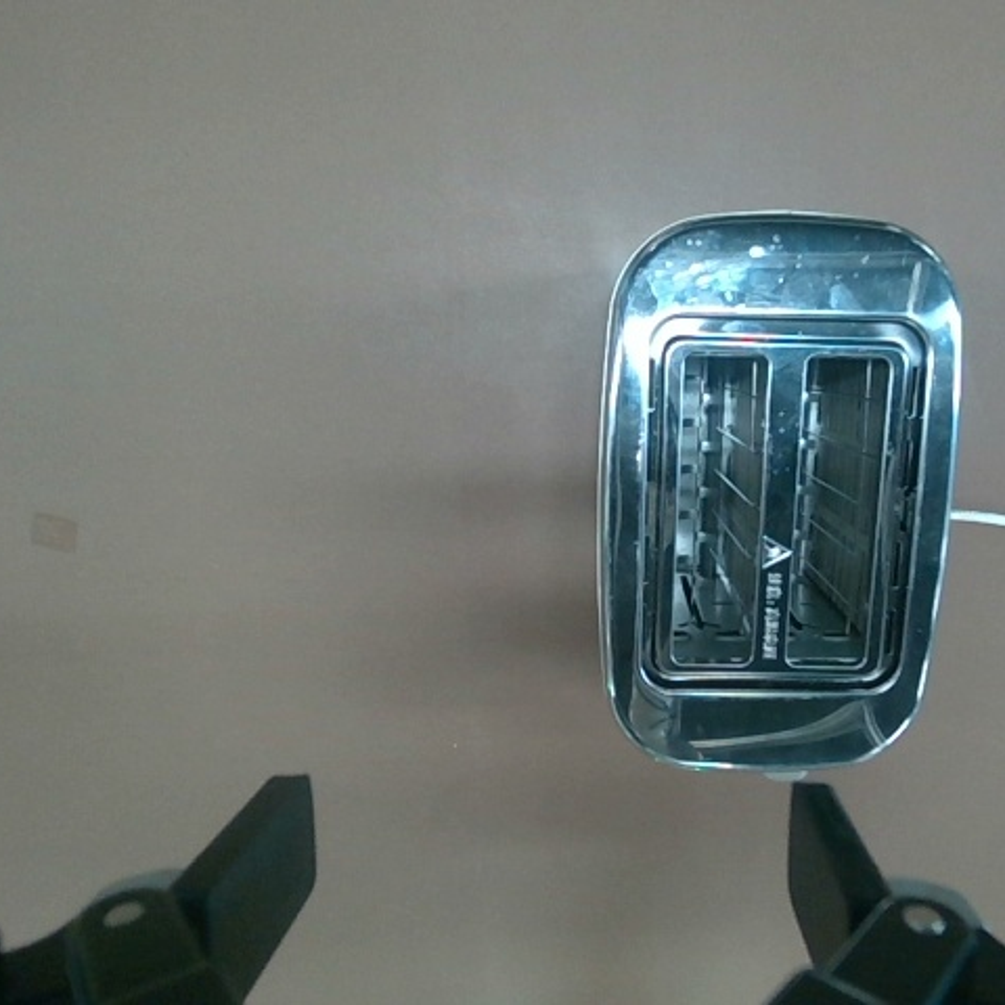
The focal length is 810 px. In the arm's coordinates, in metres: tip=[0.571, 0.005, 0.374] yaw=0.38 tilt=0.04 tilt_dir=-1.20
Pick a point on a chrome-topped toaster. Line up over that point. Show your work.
Chrome-topped toaster: pixel (775, 493)
Spot straight below the gripper: (590, 506)
Error right in the image ≈ 0.084 m
Error up in the image ≈ 0.034 m
Image right, in the arm's axes = (cos(yaw), sin(yaw)) = (cos(0.38), sin(0.38)) = (0.929, 0.371)
Image up, in the arm's axes = (-sin(yaw), cos(yaw)) = (-0.371, 0.929)
Move = error right × image right + error up × image up = 0.084 × (0.929, 0.371) + 0.034 × (-0.371, 0.929) = (0.065, 0.063) m
Target = tip + move = (0.571, 0.005) + (0.065, 0.063) = (0.636, 0.068) m
Length of the move = √(0.065² + 0.063²) = 0.091 m
Lined up before moving (within 0.02 m)? 0.091 ≥ 0.02, so no
